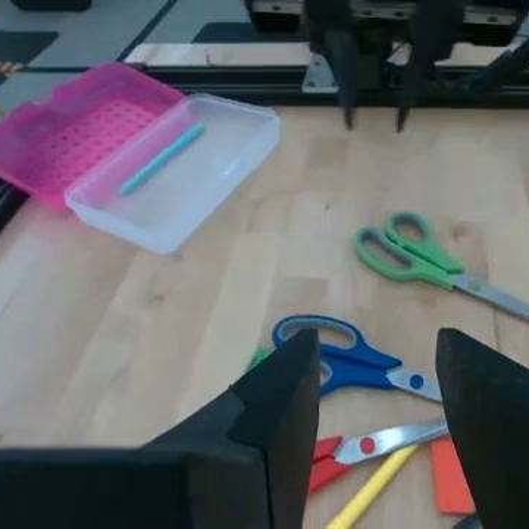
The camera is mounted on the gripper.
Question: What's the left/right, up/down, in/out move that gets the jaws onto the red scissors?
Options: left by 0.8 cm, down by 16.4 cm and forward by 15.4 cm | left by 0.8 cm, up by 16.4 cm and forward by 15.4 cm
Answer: left by 0.8 cm, down by 16.4 cm and forward by 15.4 cm

